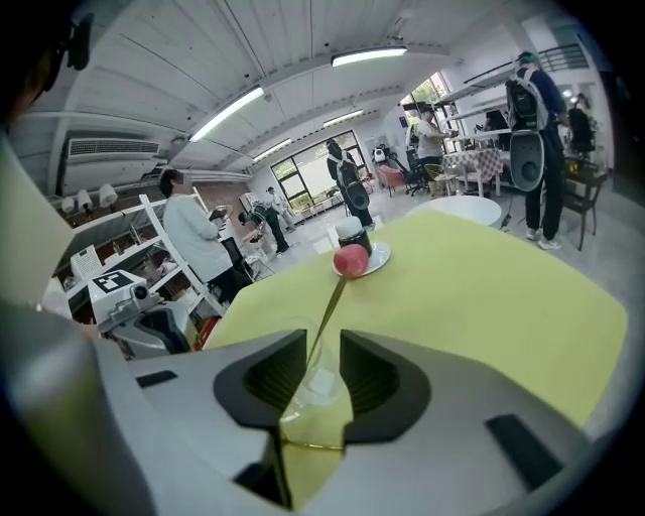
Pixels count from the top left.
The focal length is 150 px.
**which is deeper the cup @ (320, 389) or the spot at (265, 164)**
The spot at (265, 164) is further away.

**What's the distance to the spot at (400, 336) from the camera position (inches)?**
The camera is 7.2 in from the spot at (400, 336).

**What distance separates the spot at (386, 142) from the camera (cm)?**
Around 373.8 cm.

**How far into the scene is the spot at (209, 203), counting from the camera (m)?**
Maybe 2.794 m.

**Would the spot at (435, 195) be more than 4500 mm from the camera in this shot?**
No

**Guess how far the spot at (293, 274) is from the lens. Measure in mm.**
About 484 mm from the camera.

